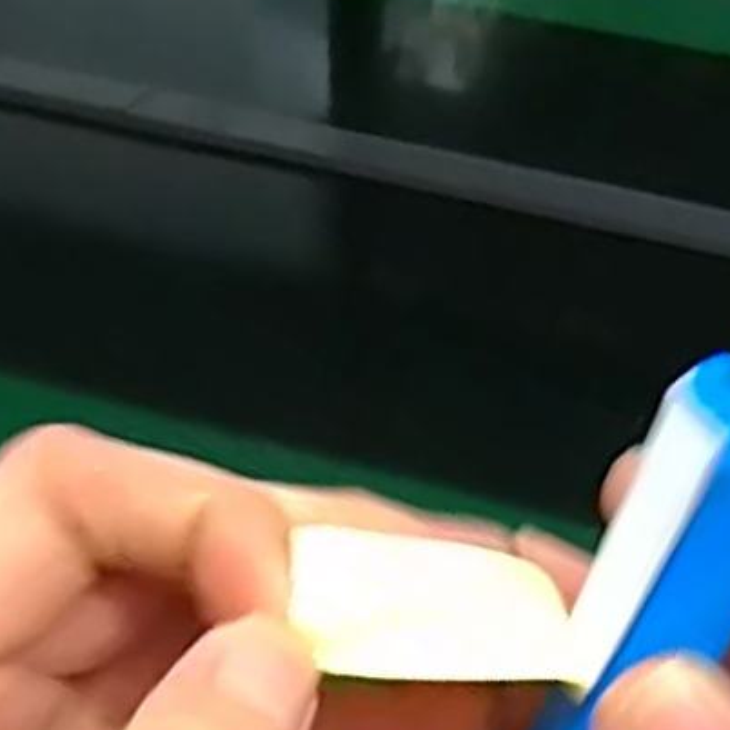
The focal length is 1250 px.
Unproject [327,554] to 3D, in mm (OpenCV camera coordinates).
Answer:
(-5, 25, 161)

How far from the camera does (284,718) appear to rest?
148mm

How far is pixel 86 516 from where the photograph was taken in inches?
6.38

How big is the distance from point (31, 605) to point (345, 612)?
0.04m

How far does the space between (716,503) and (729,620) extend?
20 mm

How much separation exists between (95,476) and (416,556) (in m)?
0.04

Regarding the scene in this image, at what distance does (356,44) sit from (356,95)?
0.06m

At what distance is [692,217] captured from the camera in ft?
3.44

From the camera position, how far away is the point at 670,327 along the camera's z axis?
4.638ft

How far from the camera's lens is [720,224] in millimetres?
1044

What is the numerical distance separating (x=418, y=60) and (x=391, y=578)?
2.04 m

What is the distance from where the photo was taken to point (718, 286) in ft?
4.49

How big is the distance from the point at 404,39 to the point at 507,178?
112.5 cm

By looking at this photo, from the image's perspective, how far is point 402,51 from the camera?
211.2 centimetres

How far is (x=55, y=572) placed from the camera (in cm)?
16.2

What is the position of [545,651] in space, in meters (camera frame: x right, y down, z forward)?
(0.023, 0.036, 0.154)

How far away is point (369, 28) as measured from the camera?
1.35 m

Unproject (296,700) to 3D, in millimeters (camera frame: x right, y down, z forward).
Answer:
(-8, 41, 151)
